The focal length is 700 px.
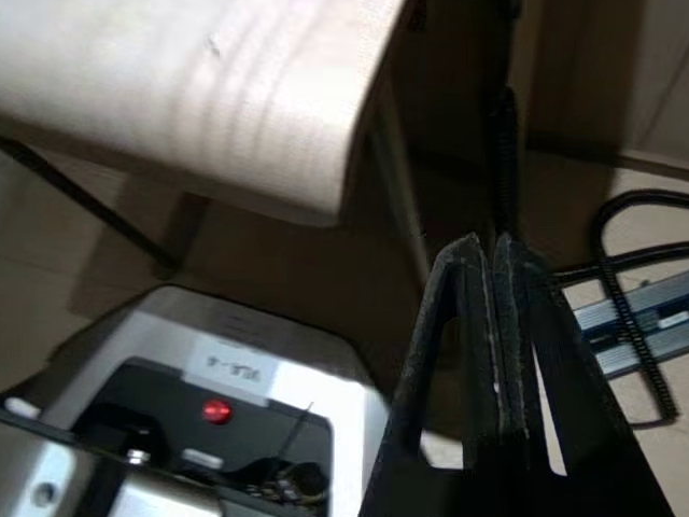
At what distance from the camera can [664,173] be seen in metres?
1.095

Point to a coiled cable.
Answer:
(637, 341)

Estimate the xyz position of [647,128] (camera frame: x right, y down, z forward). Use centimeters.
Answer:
(43.9, -18.9, 96.3)

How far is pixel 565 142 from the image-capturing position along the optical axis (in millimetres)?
1089

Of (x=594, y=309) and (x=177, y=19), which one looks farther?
(x=594, y=309)

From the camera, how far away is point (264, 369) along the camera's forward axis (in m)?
0.866

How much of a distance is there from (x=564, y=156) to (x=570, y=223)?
0.119 meters

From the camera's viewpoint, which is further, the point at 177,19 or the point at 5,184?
the point at 5,184

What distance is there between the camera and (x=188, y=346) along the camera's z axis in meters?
0.881

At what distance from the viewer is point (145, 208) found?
131.9 centimetres

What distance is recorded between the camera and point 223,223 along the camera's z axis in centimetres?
130.4

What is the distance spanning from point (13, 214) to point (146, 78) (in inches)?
45.65

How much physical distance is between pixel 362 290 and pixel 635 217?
1.566ft

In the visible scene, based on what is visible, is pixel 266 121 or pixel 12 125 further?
pixel 12 125

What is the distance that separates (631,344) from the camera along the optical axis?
3.380ft

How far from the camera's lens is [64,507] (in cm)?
35.5

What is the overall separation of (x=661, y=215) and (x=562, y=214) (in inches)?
6.49

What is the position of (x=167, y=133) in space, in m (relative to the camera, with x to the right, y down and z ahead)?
(-0.075, -0.054, 0.312)
